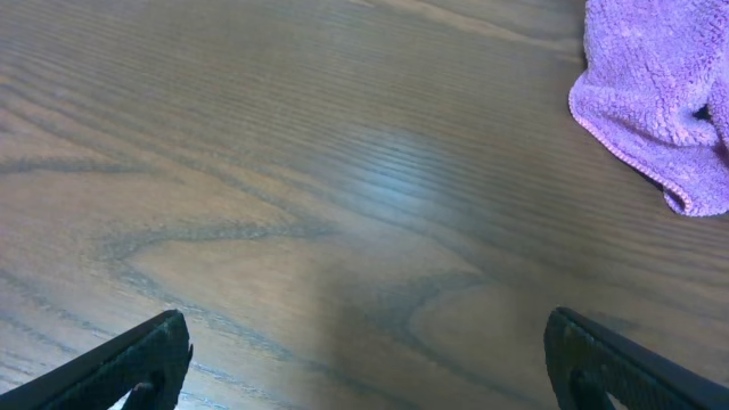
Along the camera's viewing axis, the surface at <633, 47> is 10 inches out.
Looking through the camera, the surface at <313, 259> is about 7 inches away.
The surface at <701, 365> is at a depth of 7 inches.
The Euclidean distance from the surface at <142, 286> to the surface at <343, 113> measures 6 inches.
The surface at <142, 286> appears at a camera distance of 7 inches.
